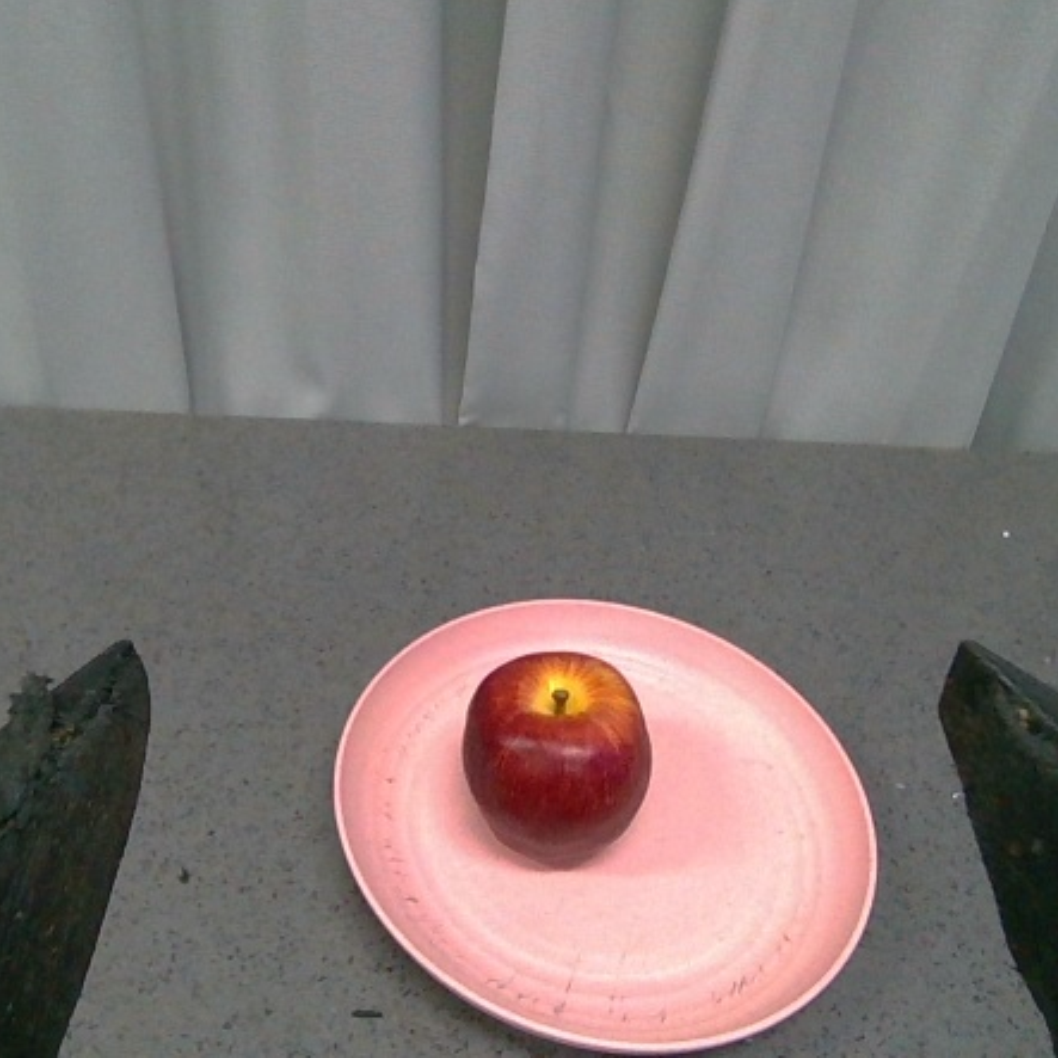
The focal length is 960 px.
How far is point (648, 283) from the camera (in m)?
0.663
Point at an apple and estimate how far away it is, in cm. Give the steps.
Pixel: (557, 741)
Endpoints: (511, 660), (603, 844)
Span in pixels = √((603 − 511)² + (844 − 660)²) = 206 px
True span ≈ 8.1 cm
Depth = focal length × true span ÷ span in pixels = 960 × 8.1 ÷ 206 = 37.7 cm
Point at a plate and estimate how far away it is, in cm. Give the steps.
Pixel: (717, 915)
Endpoints: (343, 739), (869, 914)
Span in pixels = √((869 − 343)² + (914 − 739)²) = 554 px
True span ≈ 22.2 cm
Depth = focal length × true span ÷ span in pixels = 960 × 22.2 ÷ 554 = 38.5 cm
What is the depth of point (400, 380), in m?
0.701
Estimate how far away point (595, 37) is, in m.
0.564
